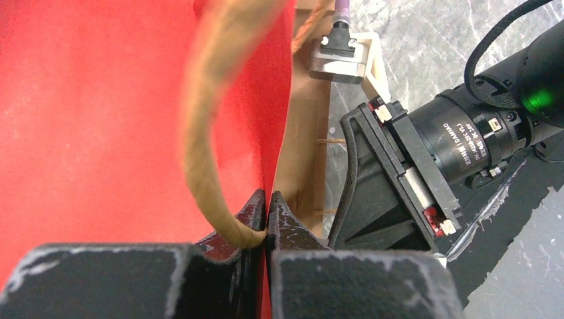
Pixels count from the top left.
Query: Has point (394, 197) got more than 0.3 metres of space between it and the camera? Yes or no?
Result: no
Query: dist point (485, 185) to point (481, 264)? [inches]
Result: 3.7 inches
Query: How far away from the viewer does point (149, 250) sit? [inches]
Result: 1.4 inches
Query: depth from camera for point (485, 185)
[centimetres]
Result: 34.9 centimetres
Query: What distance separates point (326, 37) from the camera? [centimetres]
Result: 18.6 centimetres
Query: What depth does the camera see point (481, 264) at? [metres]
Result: 0.334 metres
